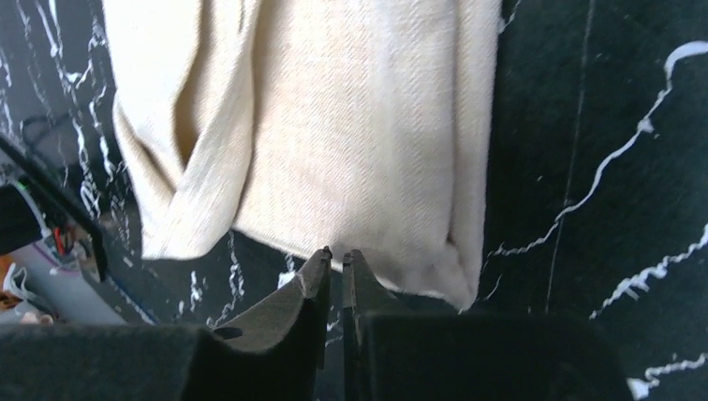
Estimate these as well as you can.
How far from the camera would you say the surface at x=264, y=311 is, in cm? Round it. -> The range from the camera to the surface at x=264, y=311 is 9cm.
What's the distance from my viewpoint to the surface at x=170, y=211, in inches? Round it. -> Measured from the camera, the surface at x=170, y=211 is 7in away.
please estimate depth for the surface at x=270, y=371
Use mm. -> The estimated depth of the surface at x=270, y=371 from the camera is 61mm.
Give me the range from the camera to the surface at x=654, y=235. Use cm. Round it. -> The surface at x=654, y=235 lies at roughly 10cm from the camera.
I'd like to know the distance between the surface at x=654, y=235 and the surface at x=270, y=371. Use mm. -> The estimated distance from the surface at x=270, y=371 to the surface at x=654, y=235 is 102mm.
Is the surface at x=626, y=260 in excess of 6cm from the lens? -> yes
